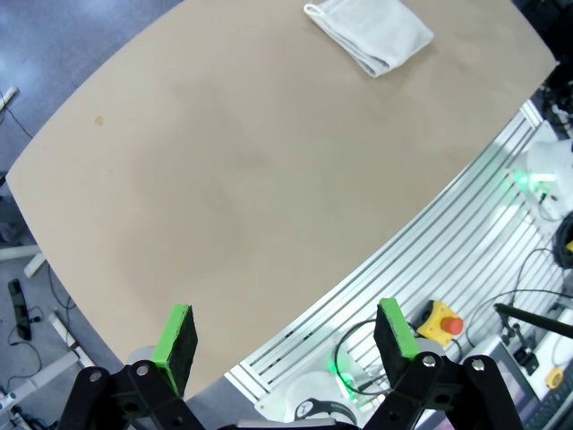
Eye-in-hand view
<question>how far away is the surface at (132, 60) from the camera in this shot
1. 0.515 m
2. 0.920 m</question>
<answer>1.</answer>
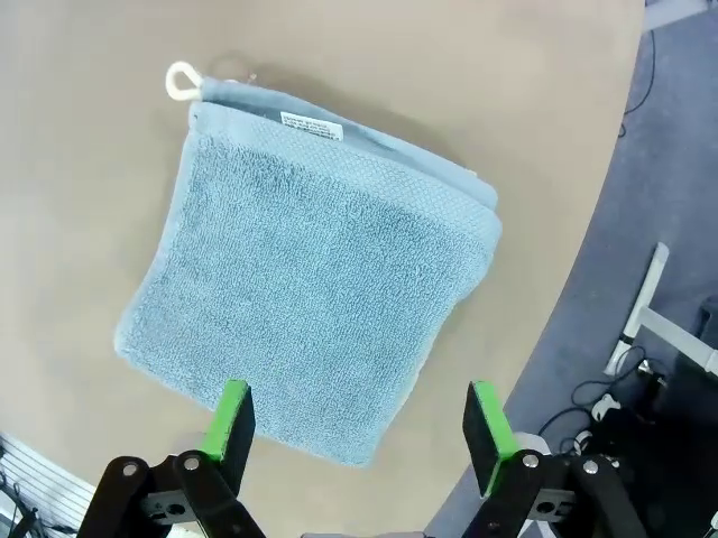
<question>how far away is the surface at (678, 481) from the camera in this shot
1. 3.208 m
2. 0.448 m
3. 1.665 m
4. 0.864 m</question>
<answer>4.</answer>
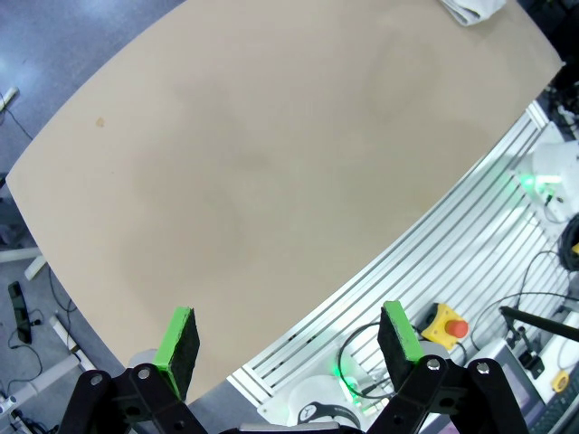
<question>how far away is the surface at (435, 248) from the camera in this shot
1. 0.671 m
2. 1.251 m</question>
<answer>1.</answer>
